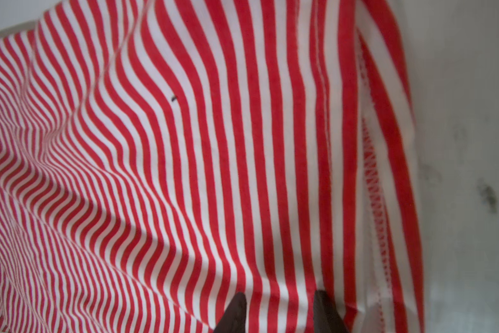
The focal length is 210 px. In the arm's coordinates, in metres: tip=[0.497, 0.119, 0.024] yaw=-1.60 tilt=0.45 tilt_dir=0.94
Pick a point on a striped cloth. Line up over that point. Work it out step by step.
Striped cloth: at (192, 156)
Spot straight below the gripper: (279, 296)
Offset right in the image ≈ -0.044 m
Offset up in the image ≈ 0.060 m
Image right, in the arm's axes = (cos(yaw), sin(yaw)) = (cos(-1.60), sin(-1.60)) = (-0.029, -1.000)
Image up, in the arm's axes = (-sin(yaw), cos(yaw)) = (1.000, -0.029)
Move = offset right × image right + offset up × image up = -0.044 × (-0.029, -1.000) + 0.060 × (1.000, -0.029) = (0.061, 0.042) m
Goal = tip + move = (0.497, 0.119) + (0.061, 0.042) = (0.558, 0.161) m
Distance to move = √(0.061² + 0.042²) = 0.074 m
Lined up already (within 0.02 m)? 0.074 ≥ 0.02, so no
